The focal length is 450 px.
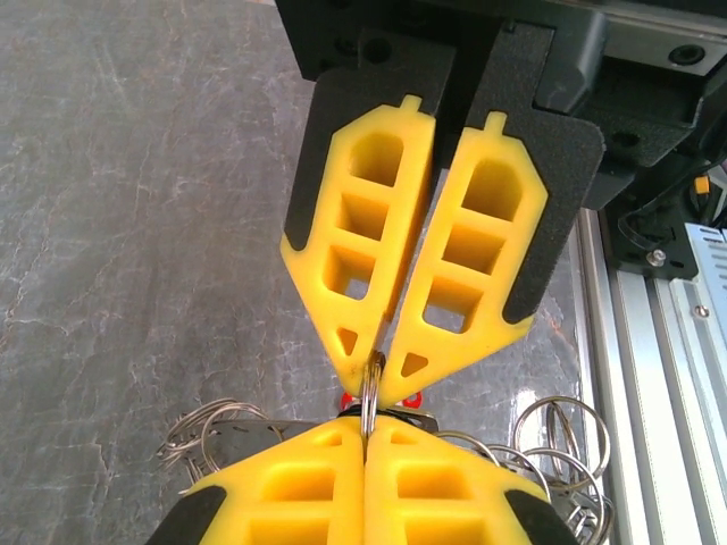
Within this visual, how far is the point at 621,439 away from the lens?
0.914ft

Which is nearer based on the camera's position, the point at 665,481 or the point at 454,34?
the point at 454,34

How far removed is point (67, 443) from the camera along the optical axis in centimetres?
25.3

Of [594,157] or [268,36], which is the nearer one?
[594,157]

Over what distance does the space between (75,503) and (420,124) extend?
10.48 inches

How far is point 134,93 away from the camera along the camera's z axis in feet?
1.485

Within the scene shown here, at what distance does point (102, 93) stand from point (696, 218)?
587 mm

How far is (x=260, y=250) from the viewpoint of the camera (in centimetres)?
34.5

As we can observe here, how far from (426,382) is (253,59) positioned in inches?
19.99

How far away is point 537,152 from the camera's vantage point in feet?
0.282

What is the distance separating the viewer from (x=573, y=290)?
1.131 feet

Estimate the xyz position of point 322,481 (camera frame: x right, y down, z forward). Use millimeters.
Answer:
(-6, 34, 72)

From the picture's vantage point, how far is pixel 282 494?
7.3 cm

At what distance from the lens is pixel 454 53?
9.2cm

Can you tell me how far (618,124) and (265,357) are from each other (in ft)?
0.792

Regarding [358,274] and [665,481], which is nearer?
[358,274]

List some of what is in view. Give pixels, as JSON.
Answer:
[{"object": "thin grey metal keyring", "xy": [370, 386]}]

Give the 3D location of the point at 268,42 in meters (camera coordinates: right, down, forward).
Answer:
(-0.107, -0.276, 0.531)
